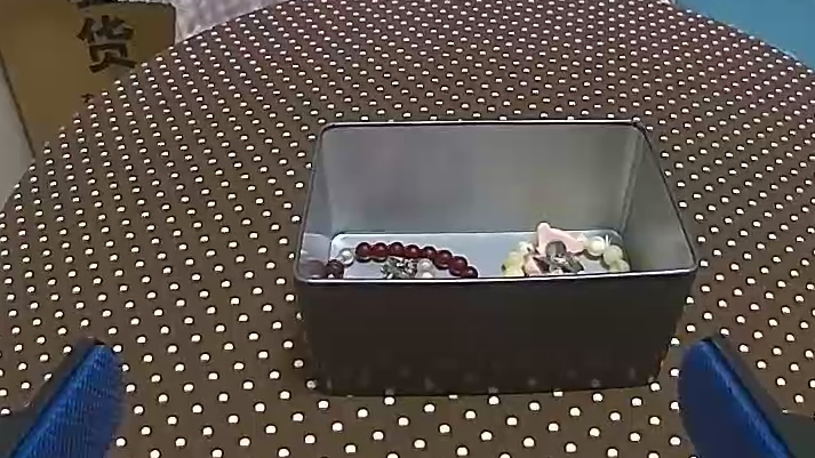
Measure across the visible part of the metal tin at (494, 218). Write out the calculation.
Real span ≈ 11.9 cm
Endpoints: (493, 123), (497, 397)
Span in pixels = √((497 - 493)² + (397 - 123)²) = 274 px
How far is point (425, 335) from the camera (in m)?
0.252
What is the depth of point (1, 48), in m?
1.128
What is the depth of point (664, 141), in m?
0.416
